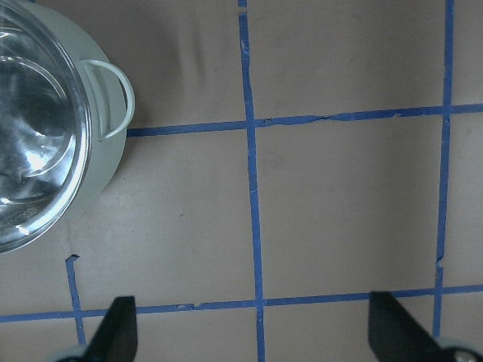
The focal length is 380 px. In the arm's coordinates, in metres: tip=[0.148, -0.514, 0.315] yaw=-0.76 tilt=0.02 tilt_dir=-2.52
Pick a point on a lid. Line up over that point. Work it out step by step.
Lid: pixel (23, 125)
Going straight down, the gripper lands at: (232, 178)
Error right in the image ≈ -0.231 m
Error up in the image ≈ 0.072 m
Image right, in the arm's axes = (cos(yaw), sin(yaw)) = (cos(-0.76), sin(-0.76)) = (0.725, -0.689)
Image up, in the arm's axes = (-sin(yaw), cos(yaw)) = (0.689, 0.725)
Move = error right · image right + error up · image up = -0.231 · (0.725, -0.689) + 0.072 · (0.689, 0.725) = (-0.118, 0.211) m
Goal = tip + move = (0.148, -0.514) + (-0.118, 0.211) = (0.030, -0.303) m
Length of the move = √((-0.118)² + 0.211²) = 0.242 m
Already lined up (within 0.02 m)? 0.242 ≥ 0.02, so no
